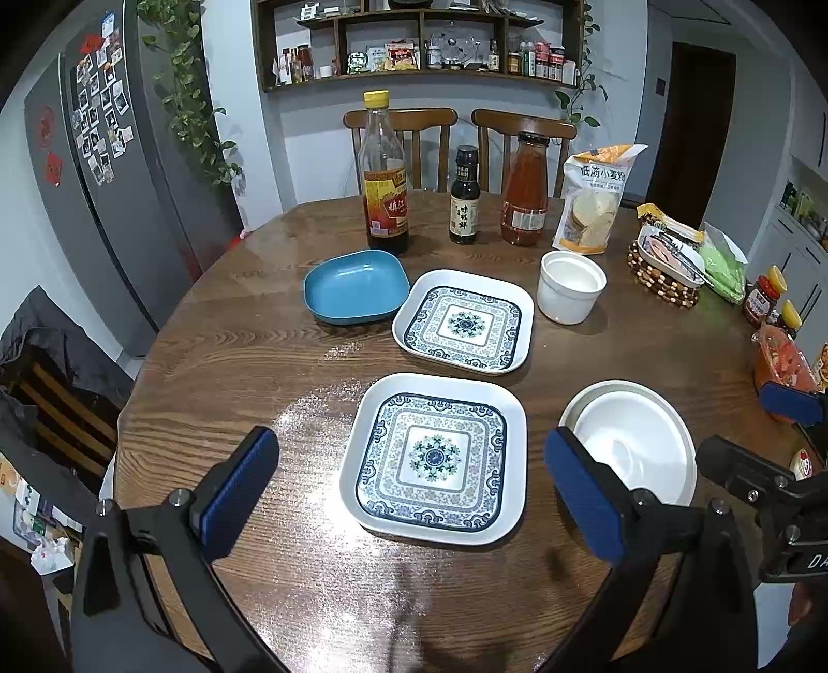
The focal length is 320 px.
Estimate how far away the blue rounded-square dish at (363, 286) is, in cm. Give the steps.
Real span ≈ 13.3 cm
Opposite edges: (305, 301), (406, 276)
Apparent span = √((406 - 305)² + (301 - 276)²) = 104 px
Depth = focal length × real span / apparent span = 320 × 13.3 / 104 = 40.9 cm
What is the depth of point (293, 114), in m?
1.093
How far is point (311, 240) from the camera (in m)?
0.526
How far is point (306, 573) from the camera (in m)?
0.189
